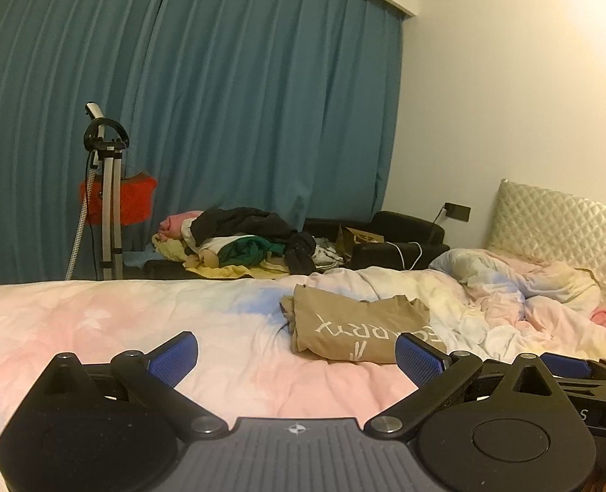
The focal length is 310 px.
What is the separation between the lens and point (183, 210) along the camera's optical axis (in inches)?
63.37

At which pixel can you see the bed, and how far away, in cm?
(109, 324), 46.2 cm

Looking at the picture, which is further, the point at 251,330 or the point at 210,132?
the point at 210,132

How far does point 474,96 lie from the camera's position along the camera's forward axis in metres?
1.440

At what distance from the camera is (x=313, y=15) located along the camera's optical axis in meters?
1.597

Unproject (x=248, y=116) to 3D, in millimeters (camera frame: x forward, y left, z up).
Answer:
(1631, 309, 748)

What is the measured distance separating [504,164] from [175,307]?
1.619m

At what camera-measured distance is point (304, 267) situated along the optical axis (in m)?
1.409

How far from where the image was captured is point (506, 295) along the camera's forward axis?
81.2 cm

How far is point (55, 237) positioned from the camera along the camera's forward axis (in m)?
1.259

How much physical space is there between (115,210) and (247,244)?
59.2cm

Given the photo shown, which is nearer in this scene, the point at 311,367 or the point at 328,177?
the point at 311,367

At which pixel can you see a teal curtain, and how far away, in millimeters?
(212, 118), 1549 millimeters

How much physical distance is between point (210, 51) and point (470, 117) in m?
1.524

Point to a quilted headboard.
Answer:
(562, 221)

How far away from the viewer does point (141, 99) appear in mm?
1302

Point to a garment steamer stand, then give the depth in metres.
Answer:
(107, 197), 0.968 metres

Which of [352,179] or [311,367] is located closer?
[311,367]

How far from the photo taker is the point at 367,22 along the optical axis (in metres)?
1.789

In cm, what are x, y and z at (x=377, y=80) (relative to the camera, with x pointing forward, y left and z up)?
(195.0, -54.6, 120.5)

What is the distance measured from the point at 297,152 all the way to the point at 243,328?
143.6 cm
